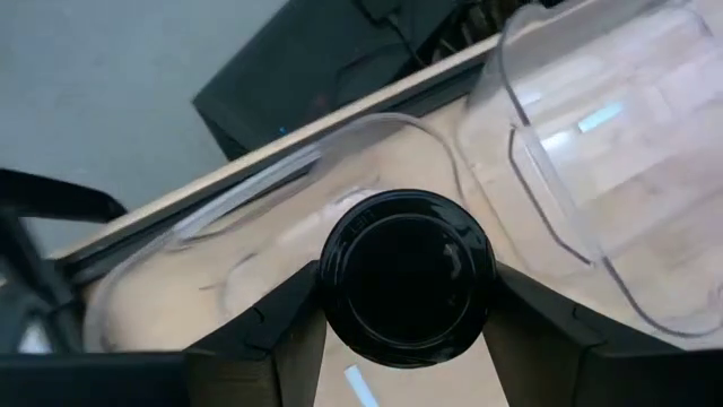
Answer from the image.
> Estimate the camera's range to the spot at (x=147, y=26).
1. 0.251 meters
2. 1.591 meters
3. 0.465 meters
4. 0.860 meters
4
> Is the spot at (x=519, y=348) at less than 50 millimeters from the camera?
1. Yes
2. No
2
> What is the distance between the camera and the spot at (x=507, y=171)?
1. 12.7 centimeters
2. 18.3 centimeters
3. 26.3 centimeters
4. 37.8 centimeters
3
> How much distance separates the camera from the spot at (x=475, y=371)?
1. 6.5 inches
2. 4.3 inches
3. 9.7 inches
3
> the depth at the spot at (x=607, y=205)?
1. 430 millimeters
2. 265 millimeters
2
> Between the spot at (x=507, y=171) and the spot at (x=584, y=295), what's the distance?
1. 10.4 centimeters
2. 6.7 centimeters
1
